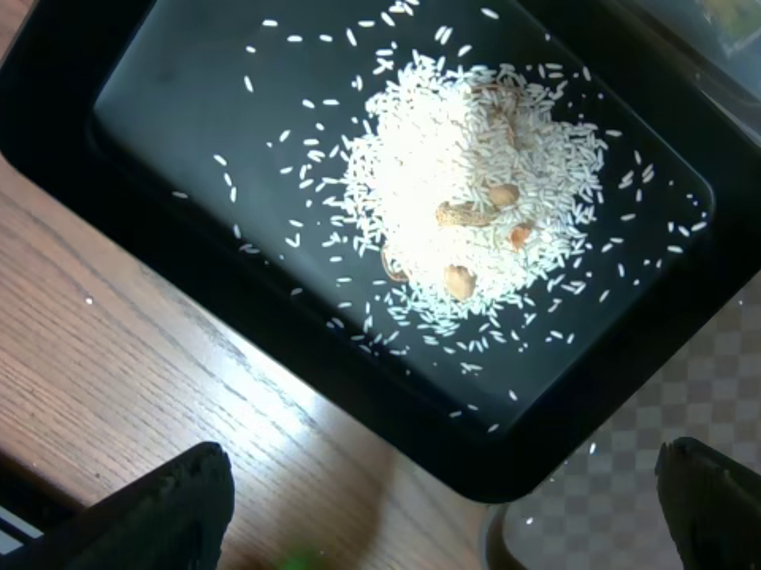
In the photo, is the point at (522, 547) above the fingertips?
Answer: no
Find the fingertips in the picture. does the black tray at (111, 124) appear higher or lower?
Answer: higher
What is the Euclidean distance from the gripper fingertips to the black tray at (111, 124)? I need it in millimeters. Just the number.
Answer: 226
